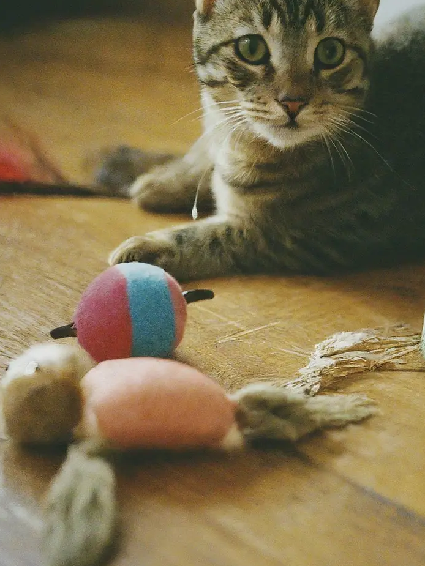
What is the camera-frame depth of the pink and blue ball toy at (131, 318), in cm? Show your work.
Opposite edges: (163, 269), (97, 362)
Physical size parallel to the image plane ≈ 4.7 cm
Apparent size = √((163 − 97)² + (362 − 269)²) = 114 px
Focal length ≈ 1220 px
Depth = focal length × physical size ÷ apparent size = 1220 × 4.7 ÷ 114 = 50.3 cm
